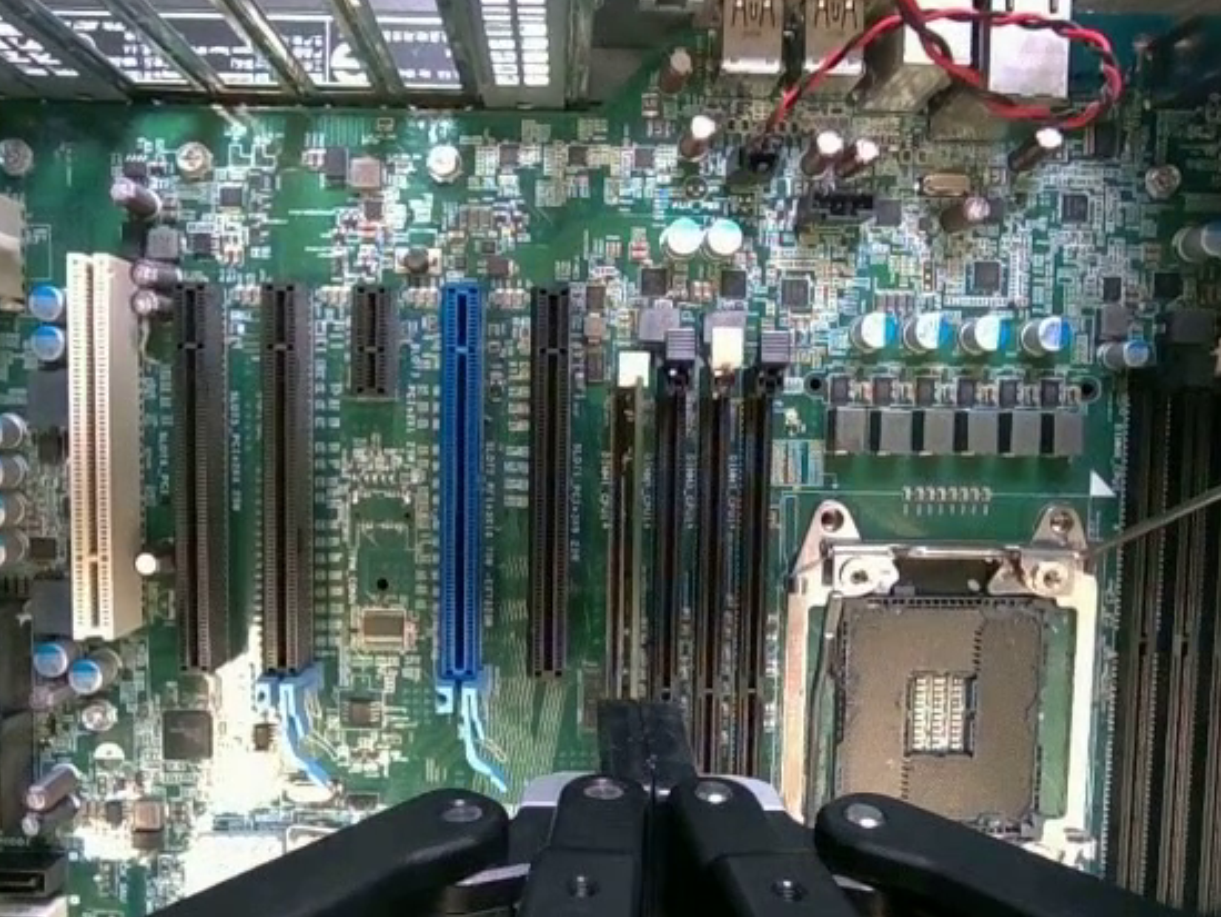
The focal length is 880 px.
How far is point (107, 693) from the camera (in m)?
0.213
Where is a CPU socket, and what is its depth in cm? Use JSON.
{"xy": [949, 709], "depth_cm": 21.4}
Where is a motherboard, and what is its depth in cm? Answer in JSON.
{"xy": [394, 209], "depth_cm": 20.7}
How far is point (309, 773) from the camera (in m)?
0.197
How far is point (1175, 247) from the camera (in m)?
0.211
